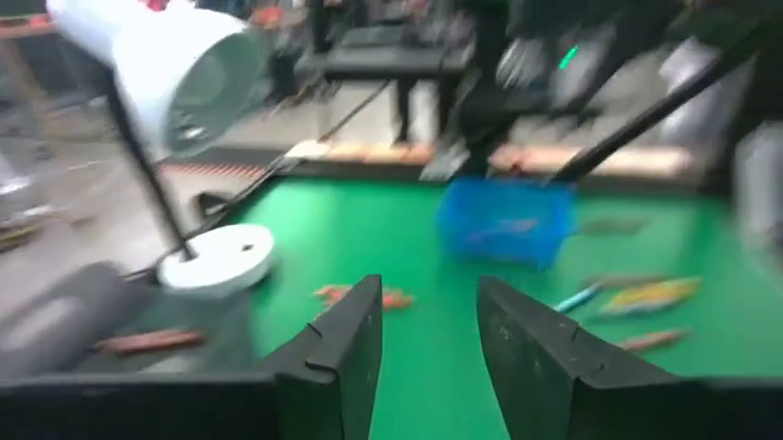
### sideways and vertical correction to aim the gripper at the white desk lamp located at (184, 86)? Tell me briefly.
Move 16.8 centimetres to the left and 5.2 centimetres up.

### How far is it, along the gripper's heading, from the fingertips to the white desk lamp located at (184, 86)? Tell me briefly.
About 21.3 centimetres along the axis.

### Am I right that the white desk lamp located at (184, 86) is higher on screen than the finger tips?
Yes.

